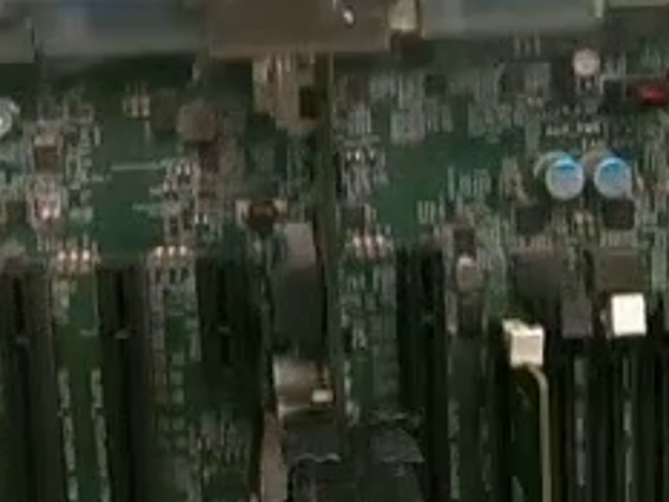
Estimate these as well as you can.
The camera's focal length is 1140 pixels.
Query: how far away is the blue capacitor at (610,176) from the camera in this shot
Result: about 22.9 cm
